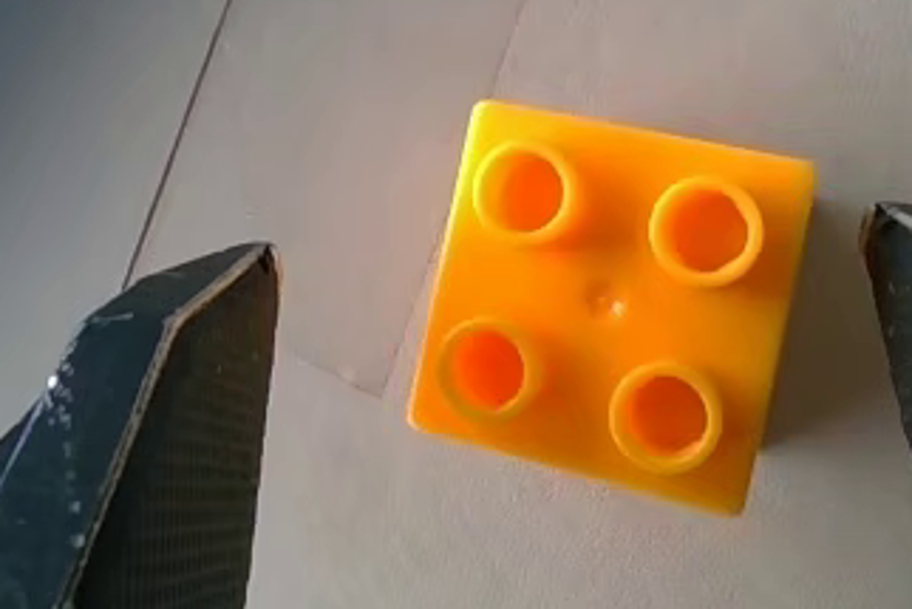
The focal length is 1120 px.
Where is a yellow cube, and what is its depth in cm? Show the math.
Position in the image: (616, 284)
Edges: (575, 471), (648, 131)
Apparent size = √((648 - 575)² + (471 - 131)²) = 348 px
Physical size ≈ 2.9 cm
Depth = focal length · physical size / apparent size = 1120 · 2.9 / 348 = 9.3 cm
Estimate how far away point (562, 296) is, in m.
0.096
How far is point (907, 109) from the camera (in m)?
0.115
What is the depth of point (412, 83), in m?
0.129
